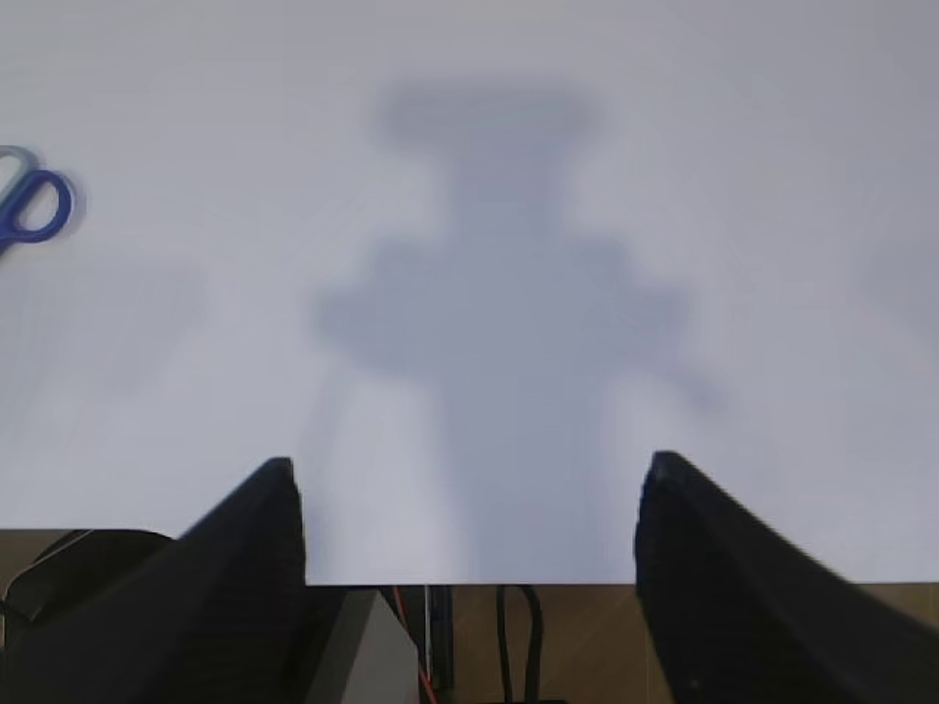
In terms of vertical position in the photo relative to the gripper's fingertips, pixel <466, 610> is further down.
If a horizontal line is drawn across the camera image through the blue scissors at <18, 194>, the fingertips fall below it.
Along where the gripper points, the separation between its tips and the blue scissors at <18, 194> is 23 centimetres.
